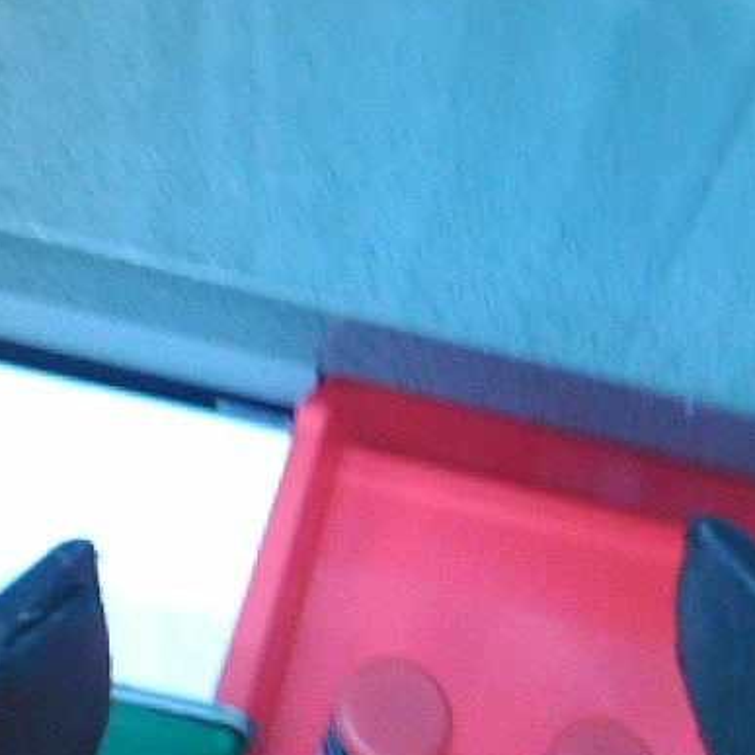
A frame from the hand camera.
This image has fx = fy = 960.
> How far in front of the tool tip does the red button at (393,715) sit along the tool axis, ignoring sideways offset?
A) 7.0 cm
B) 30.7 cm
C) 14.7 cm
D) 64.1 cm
C)
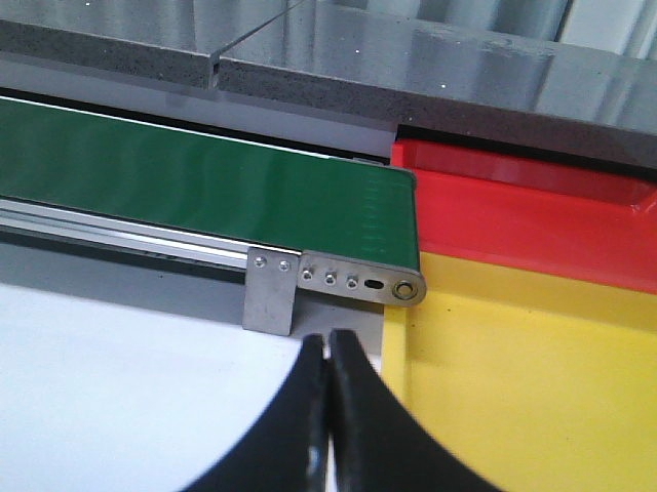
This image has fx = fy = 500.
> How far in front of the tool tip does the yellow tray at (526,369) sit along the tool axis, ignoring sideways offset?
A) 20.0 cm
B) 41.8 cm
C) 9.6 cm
A)
